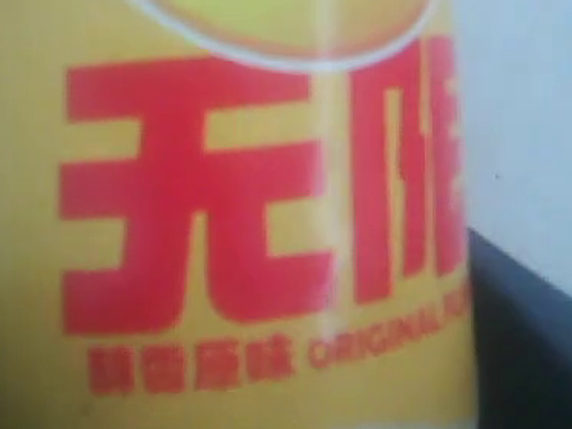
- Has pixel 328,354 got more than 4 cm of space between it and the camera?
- Yes.
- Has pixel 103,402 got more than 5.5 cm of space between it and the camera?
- Yes.
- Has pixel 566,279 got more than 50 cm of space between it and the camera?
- No.
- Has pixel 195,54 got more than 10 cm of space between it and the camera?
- No.
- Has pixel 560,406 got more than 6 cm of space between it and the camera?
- Yes.
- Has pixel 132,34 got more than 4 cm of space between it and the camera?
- Yes.
